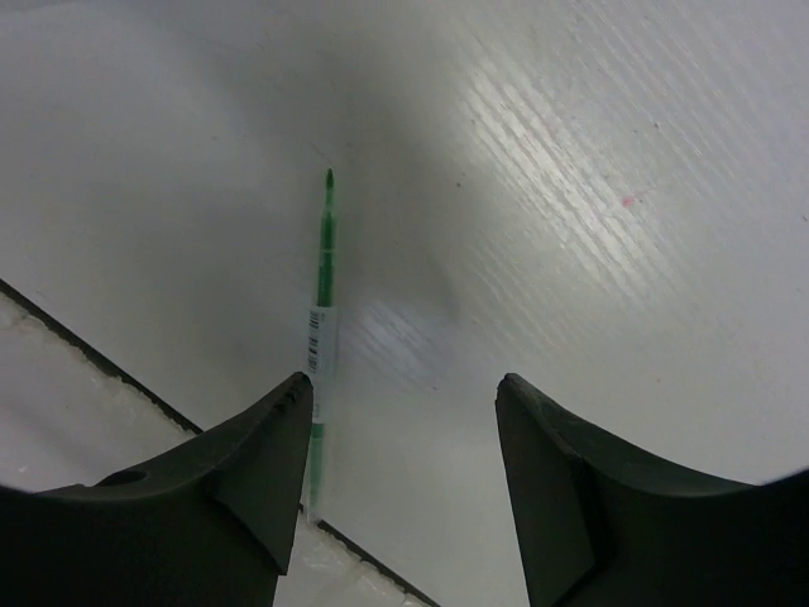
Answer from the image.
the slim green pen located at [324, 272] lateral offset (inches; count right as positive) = -1.1
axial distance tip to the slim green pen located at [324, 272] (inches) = 1.7
